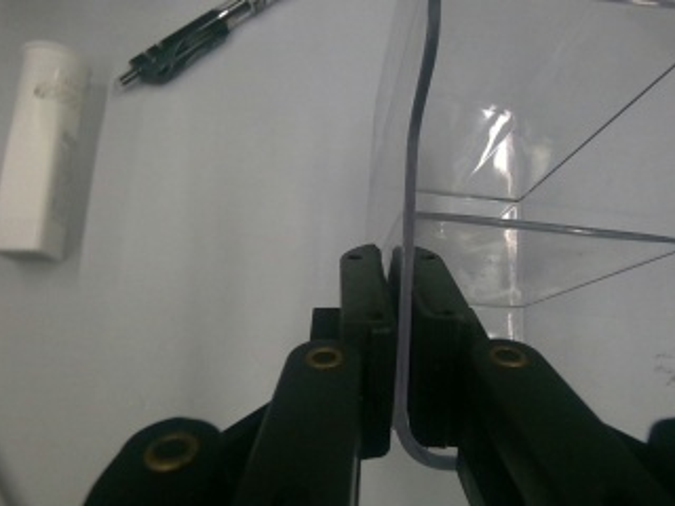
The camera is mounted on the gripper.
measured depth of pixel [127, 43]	8.8 in.
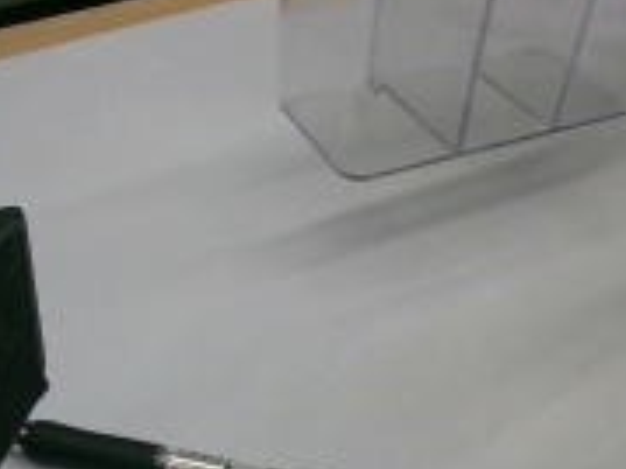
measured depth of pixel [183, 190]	12.9 in.
